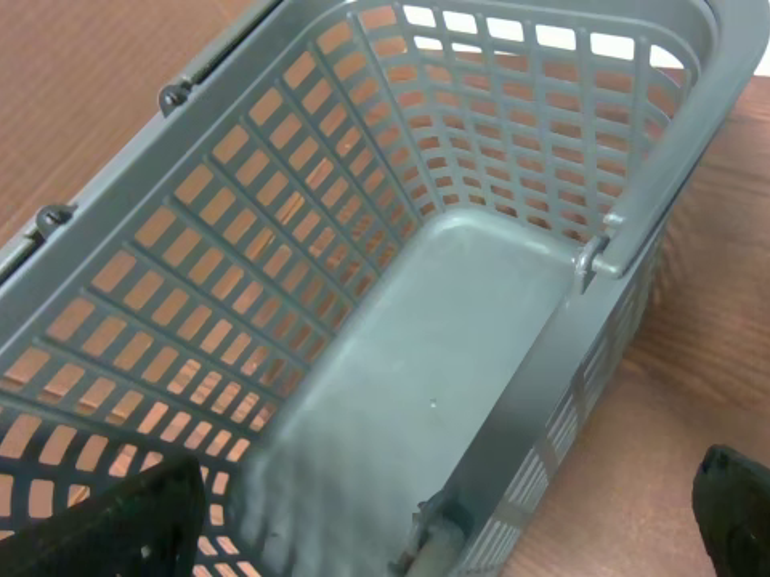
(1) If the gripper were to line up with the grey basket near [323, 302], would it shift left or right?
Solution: Left
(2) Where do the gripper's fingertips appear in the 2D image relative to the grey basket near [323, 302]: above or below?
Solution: Below
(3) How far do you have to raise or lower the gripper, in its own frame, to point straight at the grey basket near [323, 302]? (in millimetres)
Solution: 142 millimetres down
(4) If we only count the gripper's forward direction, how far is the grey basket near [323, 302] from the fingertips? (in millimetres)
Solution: 340 millimetres
